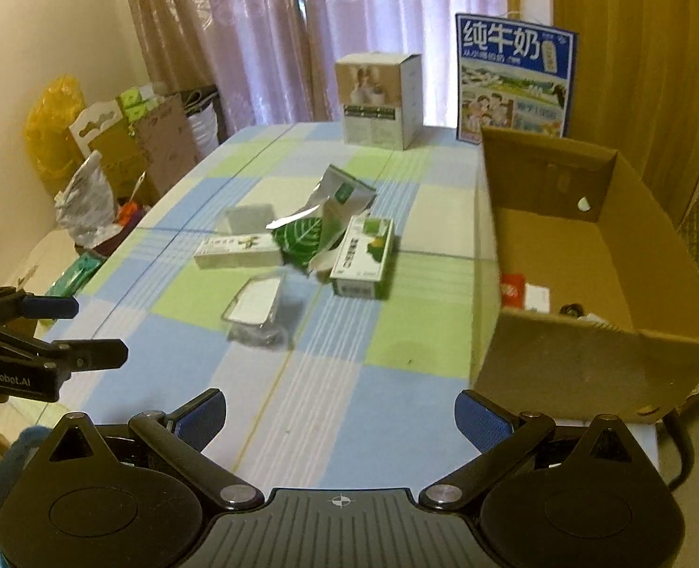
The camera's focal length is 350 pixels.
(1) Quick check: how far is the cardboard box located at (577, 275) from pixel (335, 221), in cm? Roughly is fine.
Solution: 33
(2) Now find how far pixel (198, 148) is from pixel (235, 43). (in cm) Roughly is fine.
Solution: 56
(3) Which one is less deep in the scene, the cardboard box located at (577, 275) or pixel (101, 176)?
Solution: cardboard box located at (577, 275)
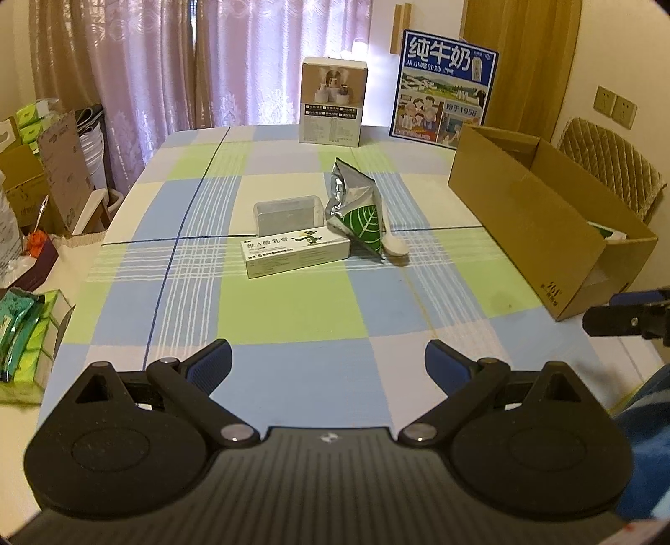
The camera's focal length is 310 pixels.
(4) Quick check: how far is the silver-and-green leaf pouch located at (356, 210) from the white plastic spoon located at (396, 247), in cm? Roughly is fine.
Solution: 7
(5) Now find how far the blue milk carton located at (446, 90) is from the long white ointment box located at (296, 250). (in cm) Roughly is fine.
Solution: 56
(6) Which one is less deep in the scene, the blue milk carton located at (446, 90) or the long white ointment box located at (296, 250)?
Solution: long white ointment box
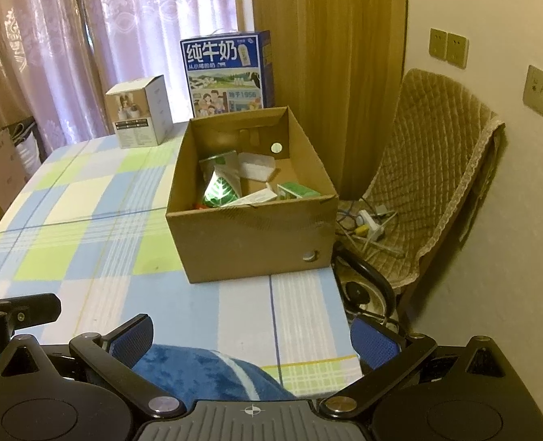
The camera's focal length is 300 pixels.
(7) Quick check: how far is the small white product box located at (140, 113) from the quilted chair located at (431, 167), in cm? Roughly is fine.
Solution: 81
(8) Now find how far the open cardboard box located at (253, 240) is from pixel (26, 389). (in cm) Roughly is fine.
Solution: 35
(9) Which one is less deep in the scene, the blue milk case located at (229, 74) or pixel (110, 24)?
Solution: blue milk case located at (229, 74)
